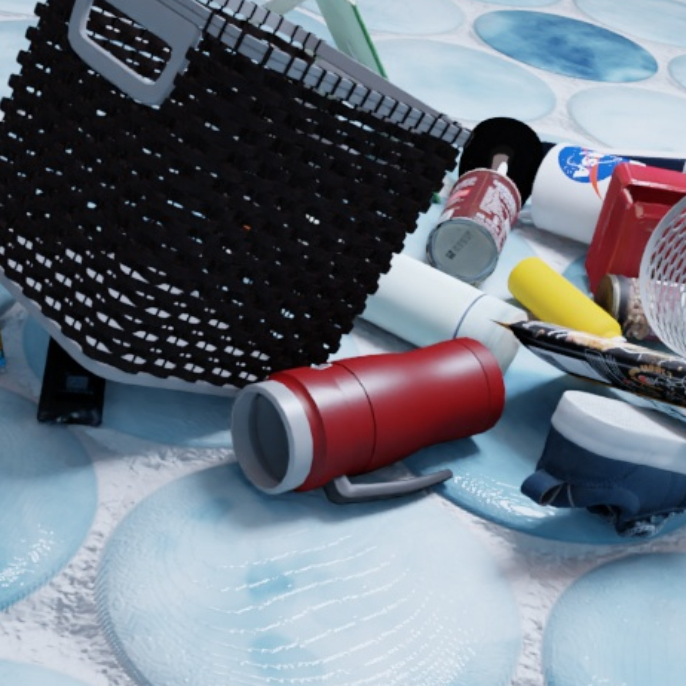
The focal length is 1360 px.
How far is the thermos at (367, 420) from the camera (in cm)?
98.3
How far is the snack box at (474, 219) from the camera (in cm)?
130.0
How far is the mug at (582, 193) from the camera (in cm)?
138.2
